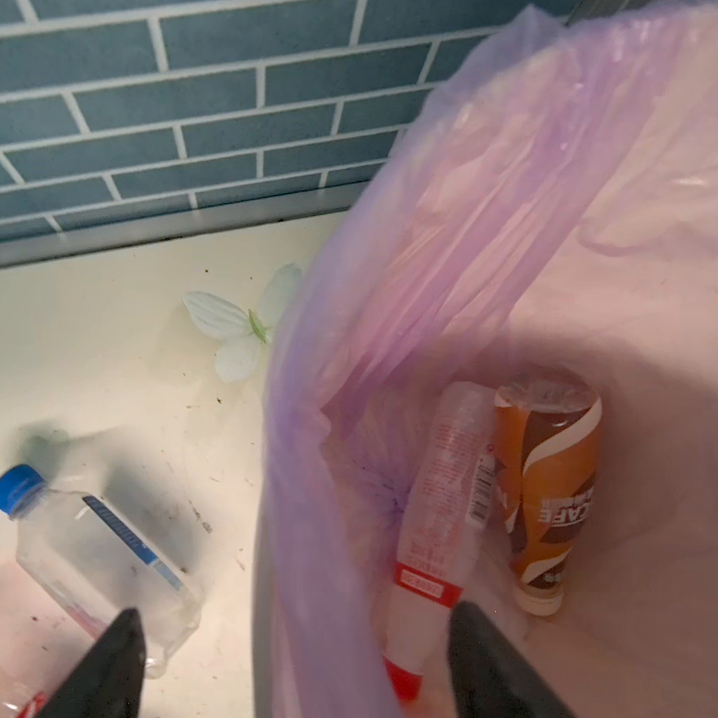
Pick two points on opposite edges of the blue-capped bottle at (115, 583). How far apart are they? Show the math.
Physical span ≈ 17.0 cm
Edges: (0, 477), (181, 644)
Span in pixels = √((181 − 0)² + (644 − 477)²) = 246 px
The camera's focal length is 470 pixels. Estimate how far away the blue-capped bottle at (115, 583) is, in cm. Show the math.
Depth = focal length × physical span / span in pixels = 470 × 17.0 / 246 = 32.5 cm
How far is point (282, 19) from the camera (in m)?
0.29
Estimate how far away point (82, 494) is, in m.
0.36
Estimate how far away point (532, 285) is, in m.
0.23
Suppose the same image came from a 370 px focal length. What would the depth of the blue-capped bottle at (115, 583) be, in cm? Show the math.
Depth = focal length × physical span / span in pixels = 370 × 17.0 / 246 = 25.6 cm
